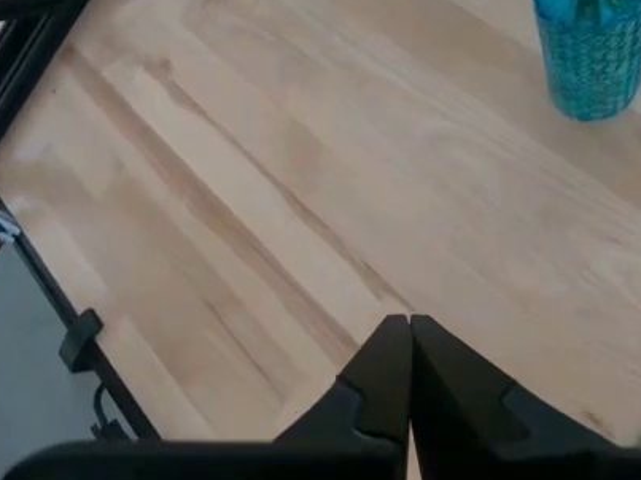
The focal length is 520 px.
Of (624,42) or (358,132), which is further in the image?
(358,132)

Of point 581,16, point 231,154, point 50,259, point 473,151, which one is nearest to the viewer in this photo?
point 581,16

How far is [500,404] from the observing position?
6.5 centimetres

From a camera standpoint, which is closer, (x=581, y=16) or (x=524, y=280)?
(x=581, y=16)

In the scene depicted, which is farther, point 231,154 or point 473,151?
point 231,154

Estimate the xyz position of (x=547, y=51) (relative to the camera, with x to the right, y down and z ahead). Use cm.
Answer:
(12.1, -10.0, 26.3)

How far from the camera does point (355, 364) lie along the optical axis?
0.256ft

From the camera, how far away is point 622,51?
0.240 metres

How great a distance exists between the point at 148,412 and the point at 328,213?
23.6cm

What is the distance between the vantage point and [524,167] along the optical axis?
1.093ft

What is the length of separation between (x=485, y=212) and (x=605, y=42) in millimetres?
135

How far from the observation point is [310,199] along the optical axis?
0.408 meters

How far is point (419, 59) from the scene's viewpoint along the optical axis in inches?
14.97

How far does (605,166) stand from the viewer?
309 millimetres

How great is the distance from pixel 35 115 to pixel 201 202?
26.4 cm

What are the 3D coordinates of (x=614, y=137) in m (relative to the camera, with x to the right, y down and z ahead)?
(0.186, -0.065, 0.309)

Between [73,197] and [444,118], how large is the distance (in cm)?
38.2

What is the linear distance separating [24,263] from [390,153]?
16.75 inches

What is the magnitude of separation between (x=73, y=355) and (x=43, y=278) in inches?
3.81

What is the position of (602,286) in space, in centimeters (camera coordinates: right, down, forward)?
(17.3, 2.9, 30.1)

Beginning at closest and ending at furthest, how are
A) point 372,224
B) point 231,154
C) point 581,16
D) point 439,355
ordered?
point 439,355 < point 581,16 < point 372,224 < point 231,154

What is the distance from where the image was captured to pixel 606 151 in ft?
1.018

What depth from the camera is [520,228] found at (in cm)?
32.9
